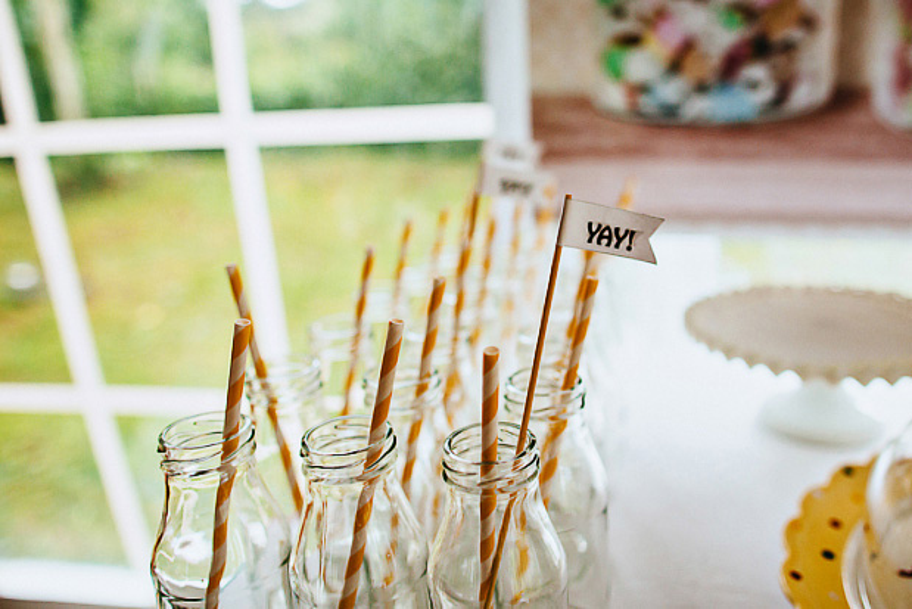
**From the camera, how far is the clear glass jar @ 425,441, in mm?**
639 millimetres

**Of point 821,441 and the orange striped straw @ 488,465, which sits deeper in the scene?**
point 821,441

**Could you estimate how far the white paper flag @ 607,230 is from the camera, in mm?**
546 millimetres

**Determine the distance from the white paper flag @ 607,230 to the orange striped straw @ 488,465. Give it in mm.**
115 millimetres

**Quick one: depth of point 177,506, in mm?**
554 millimetres

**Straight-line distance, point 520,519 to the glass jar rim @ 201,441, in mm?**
148 millimetres

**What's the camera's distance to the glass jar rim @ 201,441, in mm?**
563 millimetres

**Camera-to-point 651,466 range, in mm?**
786 millimetres

